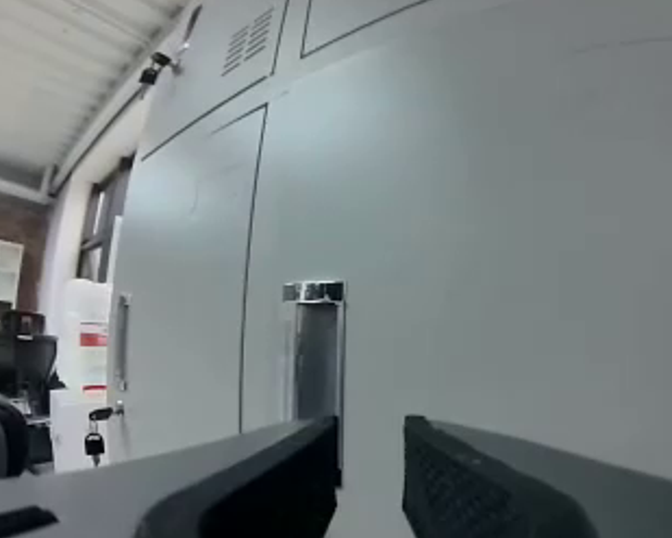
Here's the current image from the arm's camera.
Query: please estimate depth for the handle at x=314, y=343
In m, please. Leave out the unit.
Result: 0.174
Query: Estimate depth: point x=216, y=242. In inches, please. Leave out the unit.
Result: 9.7
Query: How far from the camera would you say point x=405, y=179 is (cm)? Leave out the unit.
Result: 15.6
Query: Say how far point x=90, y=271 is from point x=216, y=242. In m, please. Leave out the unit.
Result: 3.504
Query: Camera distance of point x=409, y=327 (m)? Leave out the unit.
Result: 0.143
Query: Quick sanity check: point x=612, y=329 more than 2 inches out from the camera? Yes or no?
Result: yes
